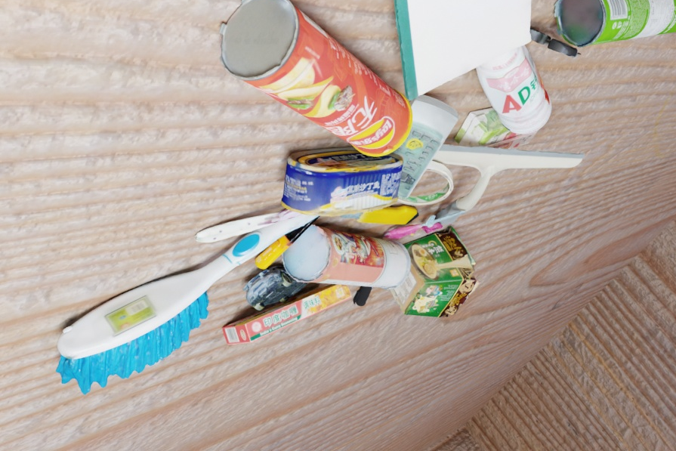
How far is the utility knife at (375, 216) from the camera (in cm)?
91.4
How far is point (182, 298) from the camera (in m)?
0.71
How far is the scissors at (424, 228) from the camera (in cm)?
98.5
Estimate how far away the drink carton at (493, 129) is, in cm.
92.0
